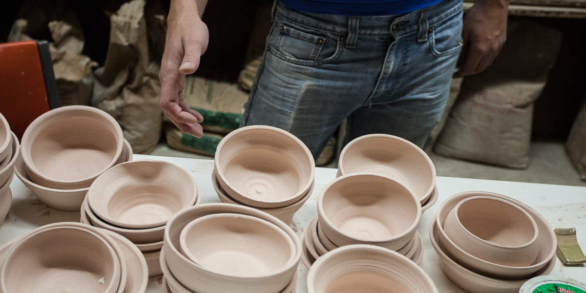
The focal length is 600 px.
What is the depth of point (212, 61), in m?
2.189
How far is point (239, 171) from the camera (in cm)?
95.5
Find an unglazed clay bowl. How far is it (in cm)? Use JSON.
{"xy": [237, 245], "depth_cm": 80.3}
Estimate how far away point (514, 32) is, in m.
1.942
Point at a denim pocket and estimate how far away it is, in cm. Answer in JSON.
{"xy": [303, 44], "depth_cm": 104.7}
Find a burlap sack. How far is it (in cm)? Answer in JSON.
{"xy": [501, 100], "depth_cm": 196.5}
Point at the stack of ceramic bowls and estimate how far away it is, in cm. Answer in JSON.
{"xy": [139, 203], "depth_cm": 90.3}
